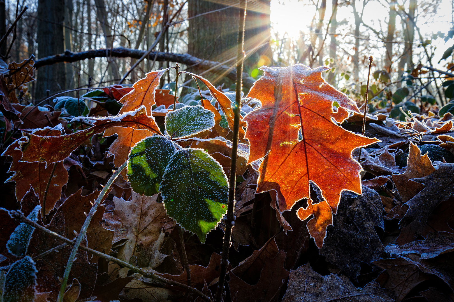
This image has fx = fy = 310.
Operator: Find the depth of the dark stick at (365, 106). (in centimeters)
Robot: The camera is 31.1 cm from the dark stick at (365, 106).
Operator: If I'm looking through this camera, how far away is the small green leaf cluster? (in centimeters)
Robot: Looks like 21.4 cm.
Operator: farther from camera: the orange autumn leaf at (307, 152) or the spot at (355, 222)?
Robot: I'd go with the spot at (355, 222).
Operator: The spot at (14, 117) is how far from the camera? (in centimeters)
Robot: The spot at (14, 117) sits about 46.0 cm away.
